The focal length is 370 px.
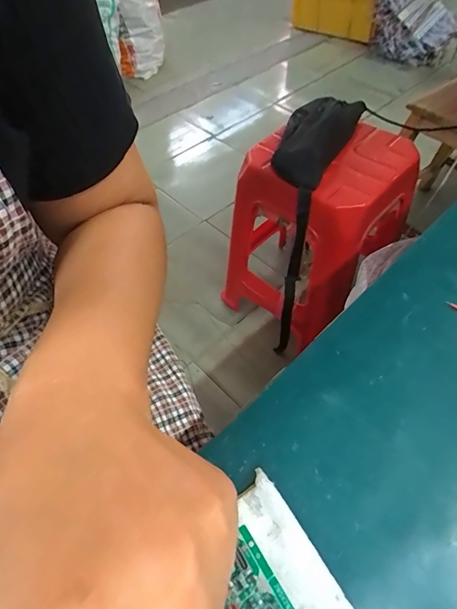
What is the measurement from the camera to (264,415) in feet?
0.70

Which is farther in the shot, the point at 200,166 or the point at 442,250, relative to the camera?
the point at 200,166

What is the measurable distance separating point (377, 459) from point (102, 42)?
284mm

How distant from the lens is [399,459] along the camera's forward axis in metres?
0.20

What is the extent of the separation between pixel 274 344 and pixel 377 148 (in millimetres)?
543

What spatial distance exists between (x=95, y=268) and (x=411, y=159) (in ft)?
2.33

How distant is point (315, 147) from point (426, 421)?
1.597 ft

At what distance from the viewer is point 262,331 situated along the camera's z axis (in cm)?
107.3

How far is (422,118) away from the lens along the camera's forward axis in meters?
0.89

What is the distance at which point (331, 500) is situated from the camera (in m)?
0.19

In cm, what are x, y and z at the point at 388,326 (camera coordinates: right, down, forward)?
(10.7, 1.5, 24.9)

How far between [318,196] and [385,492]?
0.57 meters

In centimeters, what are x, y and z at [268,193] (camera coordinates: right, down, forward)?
(8.1, -22.3, 75.1)

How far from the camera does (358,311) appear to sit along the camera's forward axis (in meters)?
0.26

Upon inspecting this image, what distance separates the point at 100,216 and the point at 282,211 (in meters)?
0.55

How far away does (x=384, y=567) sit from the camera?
17.0cm

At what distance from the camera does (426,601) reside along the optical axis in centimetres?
16.3

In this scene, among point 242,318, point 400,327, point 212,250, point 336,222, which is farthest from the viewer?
point 212,250

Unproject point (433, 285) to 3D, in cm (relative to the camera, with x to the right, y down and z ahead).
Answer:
(14.5, -1.3, 26.5)

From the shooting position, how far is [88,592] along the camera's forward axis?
3.45 inches

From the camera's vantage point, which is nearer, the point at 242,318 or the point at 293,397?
the point at 293,397

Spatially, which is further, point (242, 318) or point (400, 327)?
point (242, 318)

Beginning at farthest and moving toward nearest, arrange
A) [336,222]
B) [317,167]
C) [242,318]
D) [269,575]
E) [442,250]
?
[242,318], [336,222], [317,167], [442,250], [269,575]
